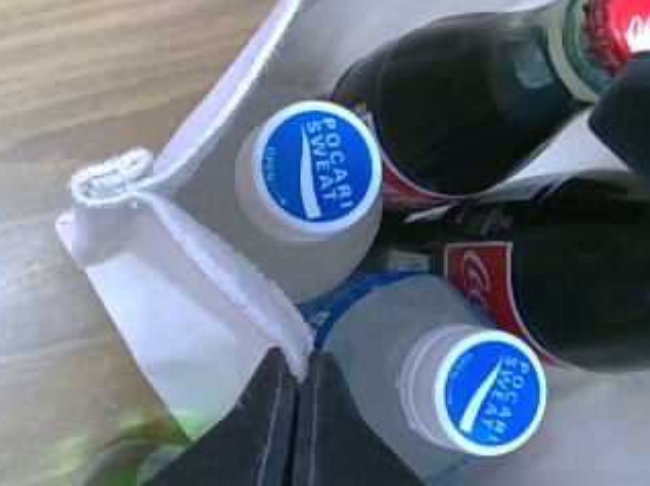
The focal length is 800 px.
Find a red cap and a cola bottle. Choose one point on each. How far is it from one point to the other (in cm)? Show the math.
Red cap: at (648, 3), depth ~ 15.4 cm
Cola bottle: at (575, 262), depth ~ 20.9 cm
Offset in the image plane ~ 5.0 cm
Depth offset = 20.9 - 15.4 = 5.5 cm
Distance = sqrt(offset in the image plane**2 + depth offset**2) = sqrt(5.0**2 + 5.5**2) = 7.4 cm
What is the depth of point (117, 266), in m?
0.352
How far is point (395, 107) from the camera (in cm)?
23.3
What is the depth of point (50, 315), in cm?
35.4
